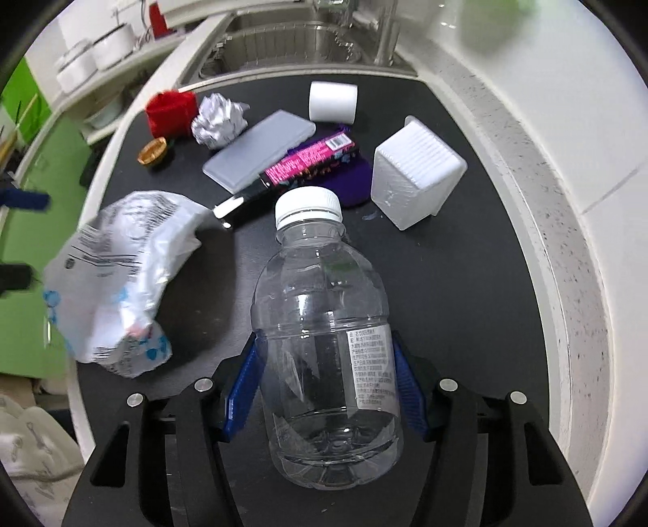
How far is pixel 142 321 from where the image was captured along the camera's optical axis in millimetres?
102

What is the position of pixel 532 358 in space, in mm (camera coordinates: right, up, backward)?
(194, -79, -164)

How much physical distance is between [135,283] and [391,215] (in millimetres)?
182

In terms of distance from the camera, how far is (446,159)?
0.413 feet

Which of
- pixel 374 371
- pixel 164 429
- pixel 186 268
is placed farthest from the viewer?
pixel 186 268

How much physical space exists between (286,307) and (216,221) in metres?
0.133

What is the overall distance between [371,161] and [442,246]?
101mm

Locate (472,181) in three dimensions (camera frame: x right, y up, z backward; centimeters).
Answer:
(15.6, 10.1, -21.8)

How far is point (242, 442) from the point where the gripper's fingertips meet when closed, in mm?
100

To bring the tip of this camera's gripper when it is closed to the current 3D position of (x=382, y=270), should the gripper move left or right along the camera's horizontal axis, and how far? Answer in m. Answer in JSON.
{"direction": "right", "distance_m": 0.040}

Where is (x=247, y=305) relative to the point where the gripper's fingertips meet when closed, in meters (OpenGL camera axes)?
(-0.057, 0.016, -0.038)

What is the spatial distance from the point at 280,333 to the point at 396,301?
108 mm

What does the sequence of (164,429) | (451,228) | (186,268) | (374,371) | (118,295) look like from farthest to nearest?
(451,228) → (186,268) → (118,295) → (374,371) → (164,429)

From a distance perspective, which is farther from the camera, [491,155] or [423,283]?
[491,155]

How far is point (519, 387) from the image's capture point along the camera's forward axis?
15.6 cm

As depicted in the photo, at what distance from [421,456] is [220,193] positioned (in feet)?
0.880

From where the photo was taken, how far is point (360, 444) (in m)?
0.075

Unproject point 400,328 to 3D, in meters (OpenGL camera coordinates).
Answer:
(0.053, -0.038, -0.169)

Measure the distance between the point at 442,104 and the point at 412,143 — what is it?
0.781ft

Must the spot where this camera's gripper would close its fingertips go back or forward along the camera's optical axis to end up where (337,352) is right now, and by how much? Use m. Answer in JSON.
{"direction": "back", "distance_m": 0.047}

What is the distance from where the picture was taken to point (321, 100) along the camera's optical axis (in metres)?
0.195

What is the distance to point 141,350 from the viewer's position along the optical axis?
12.7cm

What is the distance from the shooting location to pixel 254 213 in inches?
7.44

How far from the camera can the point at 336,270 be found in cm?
9.2

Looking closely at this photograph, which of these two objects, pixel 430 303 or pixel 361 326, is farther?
pixel 430 303

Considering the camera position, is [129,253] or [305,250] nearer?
[305,250]

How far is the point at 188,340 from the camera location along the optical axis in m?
0.156
